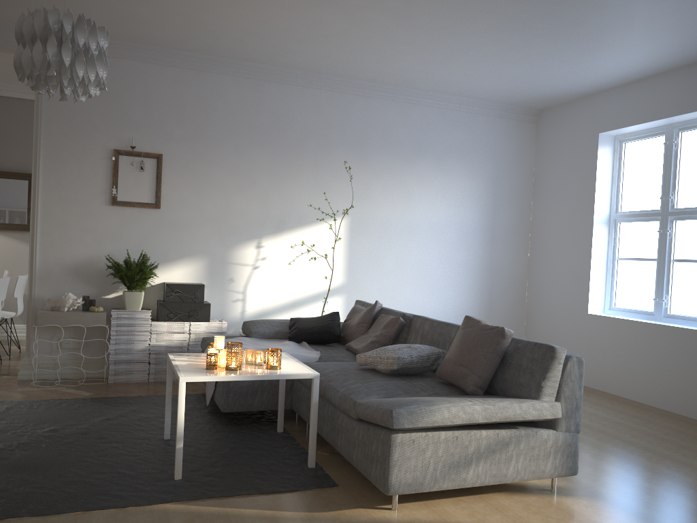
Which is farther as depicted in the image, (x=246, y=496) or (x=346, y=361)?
(x=346, y=361)

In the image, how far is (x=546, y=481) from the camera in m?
3.18

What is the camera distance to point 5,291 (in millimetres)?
5361

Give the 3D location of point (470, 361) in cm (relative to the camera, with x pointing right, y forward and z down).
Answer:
(64, 317, 47)

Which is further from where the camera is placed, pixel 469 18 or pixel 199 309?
pixel 199 309

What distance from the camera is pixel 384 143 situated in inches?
233

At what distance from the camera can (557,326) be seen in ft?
20.2

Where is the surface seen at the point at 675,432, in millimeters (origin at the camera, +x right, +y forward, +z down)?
(2304, 4252, 1139)

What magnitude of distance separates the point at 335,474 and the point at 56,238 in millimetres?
3213

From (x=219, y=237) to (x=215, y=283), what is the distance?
0.42 meters

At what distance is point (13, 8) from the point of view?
14.3 feet

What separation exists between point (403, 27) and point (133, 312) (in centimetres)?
305

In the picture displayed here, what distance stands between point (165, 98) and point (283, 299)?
205 centimetres

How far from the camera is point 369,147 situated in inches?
231

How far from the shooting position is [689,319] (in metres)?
5.01

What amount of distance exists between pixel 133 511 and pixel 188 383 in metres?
2.49

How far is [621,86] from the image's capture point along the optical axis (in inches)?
216

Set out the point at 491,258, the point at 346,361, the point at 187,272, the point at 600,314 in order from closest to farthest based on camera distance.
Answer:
1. the point at 346,361
2. the point at 187,272
3. the point at 600,314
4. the point at 491,258

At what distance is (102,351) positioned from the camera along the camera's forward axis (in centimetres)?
508

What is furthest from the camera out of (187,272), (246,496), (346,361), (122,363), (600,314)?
(600,314)

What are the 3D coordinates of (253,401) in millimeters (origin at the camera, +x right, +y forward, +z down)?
(-615, 3906, 843)

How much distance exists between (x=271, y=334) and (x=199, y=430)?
1.12 meters
